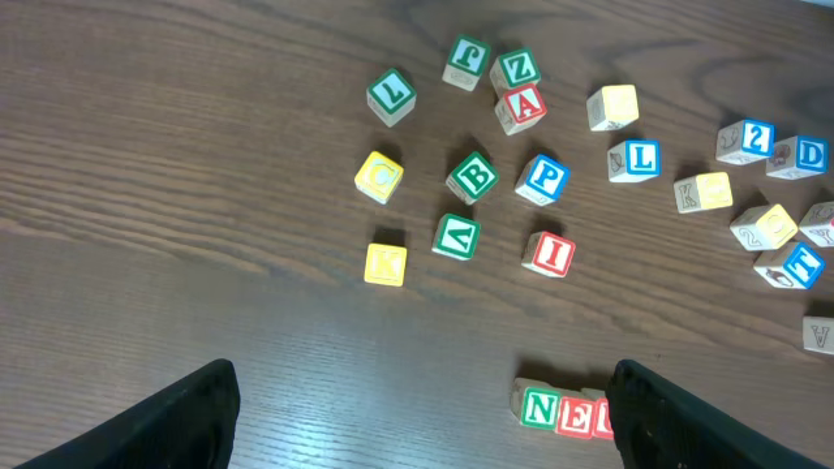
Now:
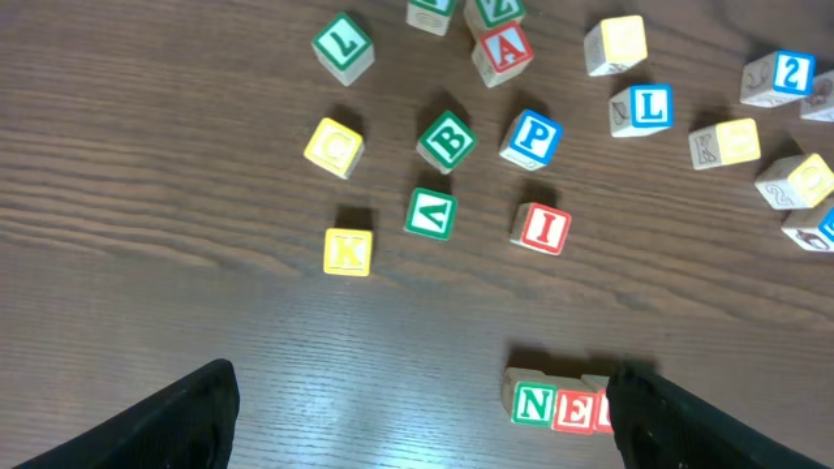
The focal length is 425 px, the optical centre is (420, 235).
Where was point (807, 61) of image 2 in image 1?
[768, 129]
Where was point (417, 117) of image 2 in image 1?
[447, 156]
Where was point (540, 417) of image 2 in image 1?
[545, 421]
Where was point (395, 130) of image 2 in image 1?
[428, 166]
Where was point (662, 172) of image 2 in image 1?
[652, 214]
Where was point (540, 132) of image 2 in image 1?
[550, 173]
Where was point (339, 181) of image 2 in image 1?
[378, 206]
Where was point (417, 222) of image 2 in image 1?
[446, 242]
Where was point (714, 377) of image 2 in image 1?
[699, 397]
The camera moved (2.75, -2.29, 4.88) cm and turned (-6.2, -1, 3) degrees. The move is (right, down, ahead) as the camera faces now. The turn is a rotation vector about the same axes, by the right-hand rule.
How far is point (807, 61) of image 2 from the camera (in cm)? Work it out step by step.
In image 1: (768, 129)
Lens distortion: small
Corrected for the turn = (768, 129) rotated by (6.2, 1, -3) degrees = (786, 57)
Shift in x = 786 - 807 = -21 px
Pixels from centre = 786 - 420 = 366 px
Depth = (focal length * move right - pixels from centre * move ahead) / shift = (425 * 2.75 - 366 * 4.88) / (-21) = (1168.75 - 1786.08) / (-21) = -617.33 / (-21) = 29.4 cm
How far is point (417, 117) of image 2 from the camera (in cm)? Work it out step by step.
In image 1: (447, 156)
Lens distortion: small
Corrected for the turn = (447, 156) rotated by (6.2, 1, -3) degrees = (450, 106)
Shift in x = 450 - 417 = 33 px
Pixels from centre = 450 - 420 = 30 px
Depth = (focal length * move right - pixels from centre * move ahead) / shift = (425 * 2.75 - 30 * 4.88) / 33 = (1168.75 - 146.4) / 33 = 1022.35 / 33 = 31.0 cm
